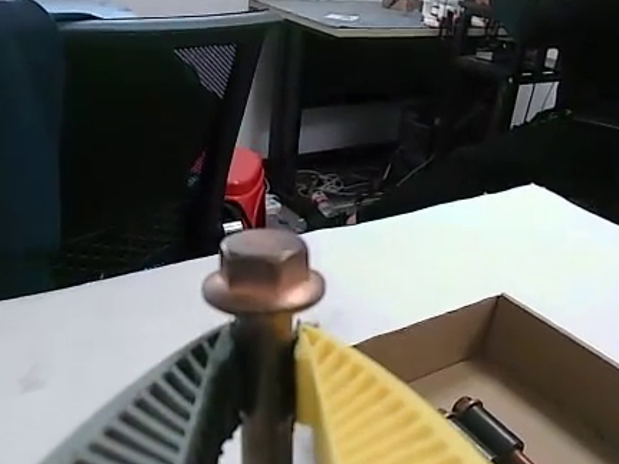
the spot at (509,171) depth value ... 1657 mm
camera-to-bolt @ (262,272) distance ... 124 mm
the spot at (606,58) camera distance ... 1529 mm
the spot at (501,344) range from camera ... 552 mm
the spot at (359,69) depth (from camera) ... 2630 mm
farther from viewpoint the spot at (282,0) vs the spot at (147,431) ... the spot at (282,0)
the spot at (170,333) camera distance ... 550 mm
